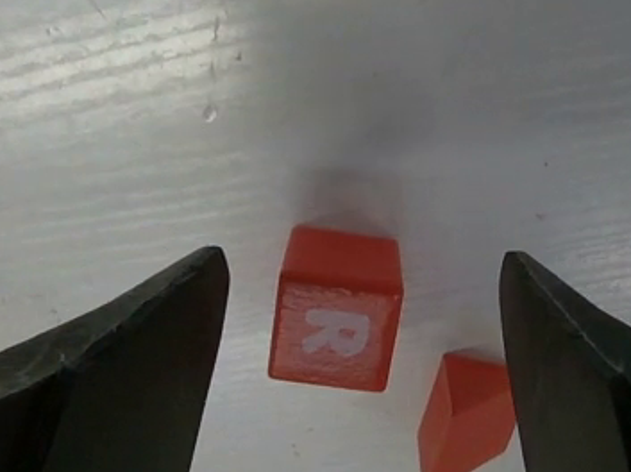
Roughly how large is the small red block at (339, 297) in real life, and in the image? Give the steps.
True size: about 3.9 cm
Edge pixels: (326, 384), (349, 234)
Apparent size = sqrt((349 - 326)^2 + (384 - 234)^2) = 152 px
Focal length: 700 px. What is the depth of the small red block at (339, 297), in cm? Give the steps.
Depth = focal length * true size / apparent size = 700 * 3.9 / 152 = 18.0 cm
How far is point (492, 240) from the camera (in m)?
0.194
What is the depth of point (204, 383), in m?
0.131
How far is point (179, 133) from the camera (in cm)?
18.4
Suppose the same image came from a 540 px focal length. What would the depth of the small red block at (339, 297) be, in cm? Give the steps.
Depth = focal length * true size / apparent size = 540 * 3.9 / 152 = 13.9 cm
